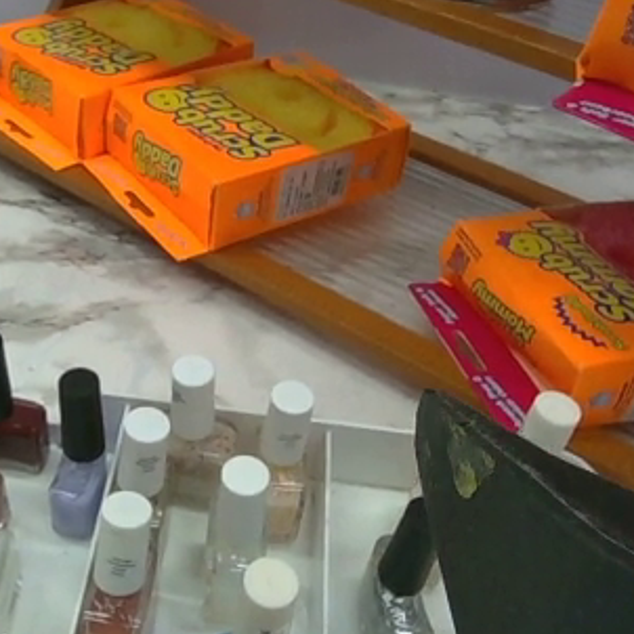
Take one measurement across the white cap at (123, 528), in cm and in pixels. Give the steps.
Physical span ≈ 3.4 cm
Edge pixels: (117, 596), (127, 491)
Span in pixels = √((127 - 117)² + (596 - 491)²) = 105 px
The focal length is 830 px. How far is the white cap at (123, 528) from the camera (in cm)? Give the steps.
Distance from the camera = focal length · physical span / span in pixels = 830 · 3.4 / 105 = 26.9 cm
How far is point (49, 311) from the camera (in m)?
0.412
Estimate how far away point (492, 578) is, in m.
0.108
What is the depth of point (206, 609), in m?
0.288
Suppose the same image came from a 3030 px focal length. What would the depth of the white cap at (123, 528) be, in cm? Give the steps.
Distance from the camera = focal length · physical span / span in pixels = 3030 · 3.4 / 105 = 98.1 cm
